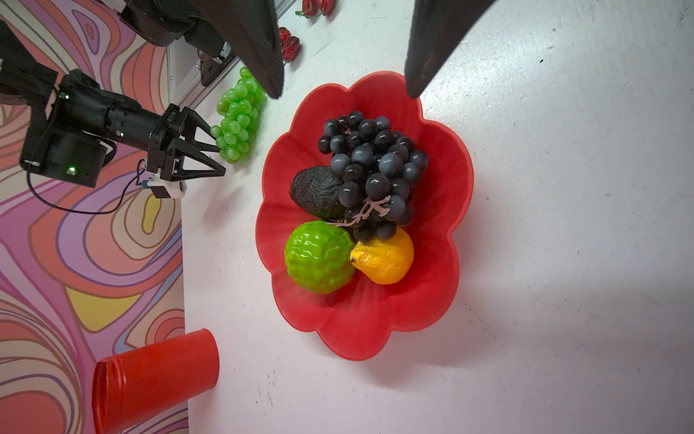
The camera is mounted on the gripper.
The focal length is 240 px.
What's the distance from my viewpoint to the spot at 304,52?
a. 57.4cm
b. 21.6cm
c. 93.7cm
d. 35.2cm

d

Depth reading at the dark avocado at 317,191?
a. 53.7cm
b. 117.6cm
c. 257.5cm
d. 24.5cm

d

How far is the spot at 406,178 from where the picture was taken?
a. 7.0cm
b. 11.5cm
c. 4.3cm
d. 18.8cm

d

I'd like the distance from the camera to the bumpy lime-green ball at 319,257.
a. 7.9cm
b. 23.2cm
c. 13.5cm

b

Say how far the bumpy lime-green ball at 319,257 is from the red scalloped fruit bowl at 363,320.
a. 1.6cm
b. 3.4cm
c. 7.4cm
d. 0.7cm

c

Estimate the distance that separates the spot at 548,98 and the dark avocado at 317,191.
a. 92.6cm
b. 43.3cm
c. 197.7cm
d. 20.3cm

d

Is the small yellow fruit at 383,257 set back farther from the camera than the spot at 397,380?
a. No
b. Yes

a

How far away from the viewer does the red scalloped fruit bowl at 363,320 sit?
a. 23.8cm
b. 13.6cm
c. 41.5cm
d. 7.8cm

a

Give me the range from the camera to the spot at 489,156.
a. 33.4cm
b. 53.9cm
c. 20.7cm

c

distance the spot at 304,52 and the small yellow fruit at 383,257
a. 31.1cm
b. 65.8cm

a

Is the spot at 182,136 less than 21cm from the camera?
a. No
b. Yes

a

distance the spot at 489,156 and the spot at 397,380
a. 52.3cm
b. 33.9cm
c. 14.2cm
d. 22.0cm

d

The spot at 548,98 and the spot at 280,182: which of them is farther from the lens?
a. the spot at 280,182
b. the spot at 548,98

a

